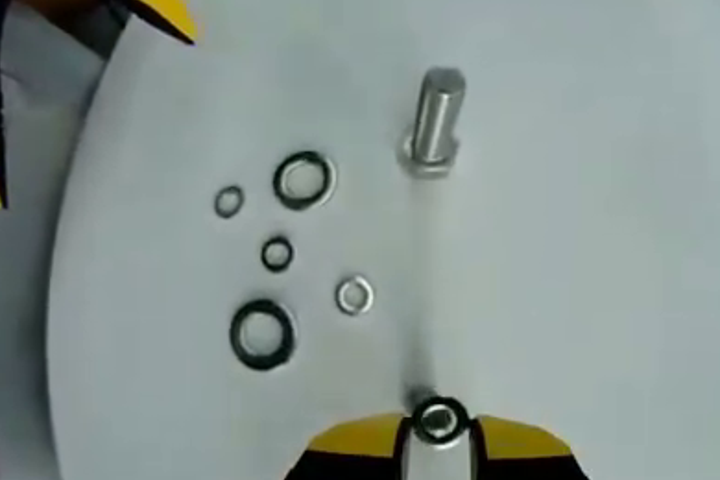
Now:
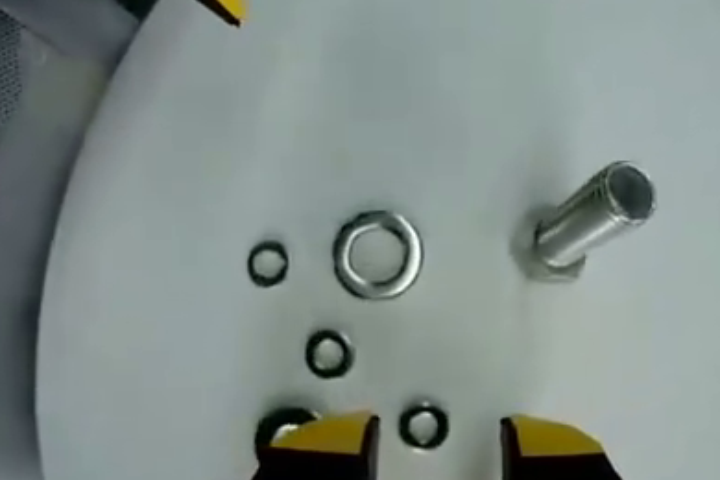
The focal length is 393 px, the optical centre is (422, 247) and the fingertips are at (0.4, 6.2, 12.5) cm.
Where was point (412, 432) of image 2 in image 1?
[343, 300]
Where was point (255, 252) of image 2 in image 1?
[218, 196]
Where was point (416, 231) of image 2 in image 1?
[331, 160]
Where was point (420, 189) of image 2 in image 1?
[330, 132]
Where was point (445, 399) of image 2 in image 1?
[367, 271]
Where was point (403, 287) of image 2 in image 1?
[326, 197]
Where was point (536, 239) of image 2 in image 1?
[413, 147]
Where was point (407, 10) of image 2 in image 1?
[311, 15]
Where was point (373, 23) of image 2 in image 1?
[287, 28]
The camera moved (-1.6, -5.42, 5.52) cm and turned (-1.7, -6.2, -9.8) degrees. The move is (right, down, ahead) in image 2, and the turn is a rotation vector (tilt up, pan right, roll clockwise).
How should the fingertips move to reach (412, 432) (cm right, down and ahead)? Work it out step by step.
Match in image 1: (343, 300)
Lens distortion: too large to triangulate
Depth by eye ≈ 13.8 cm
Right of the camera ≈ -0.4 cm
Down from the camera ≈ 7.1 cm
Offset = (right, down, depth) - fingertips = (-0.4, 7.1, 13.8) - (0.4, 6.2, 12.5) = (-0.8, 0.9, 1.3) cm
Would the fingertips close on that exact spot? maybe
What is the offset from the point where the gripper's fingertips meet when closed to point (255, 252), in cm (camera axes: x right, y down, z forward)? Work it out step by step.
Match in image 1: (218, 196)
Lens distortion: too large to triangulate
Depth by eye ≈ 15.0 cm
Right of the camera ≈ -6.8 cm
Down from the camera ≈ 0.2 cm
Offset = (right, down, depth) - fingertips = (-6.8, 0.2, 15.0) - (0.4, 6.2, 12.5) = (-7.2, -6.0, 2.5) cm
Would the fingertips close on that exact spot? no
